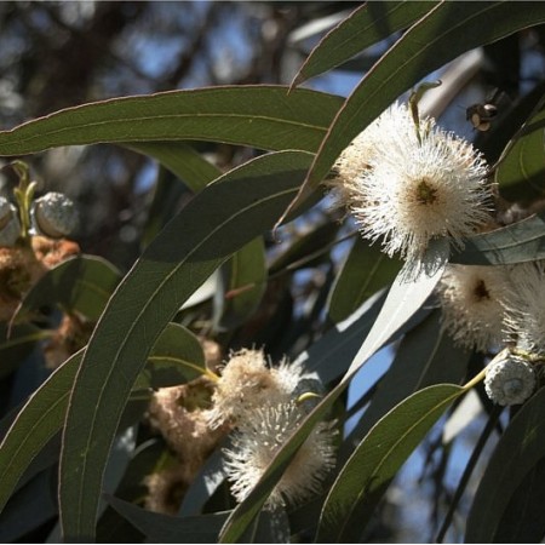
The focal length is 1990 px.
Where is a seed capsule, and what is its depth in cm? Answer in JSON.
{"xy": [510, 380], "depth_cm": 72.1}
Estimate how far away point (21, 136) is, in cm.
71.3
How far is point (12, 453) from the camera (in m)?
0.74
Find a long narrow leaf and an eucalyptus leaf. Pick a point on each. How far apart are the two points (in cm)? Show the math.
Long narrow leaf: at (154, 308), depth: about 72.8 cm
Eucalyptus leaf: at (379, 463), depth: about 74.0 cm
Offset across the image: about 10.1 cm
Depth offset = 74.0 - 72.8 = 1.2 cm
Distance = sqrt(offset across the image^2 + depth offset^2) = sqrt(10.1^2 + 1.2^2) = 10.2 cm
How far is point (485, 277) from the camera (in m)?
0.77
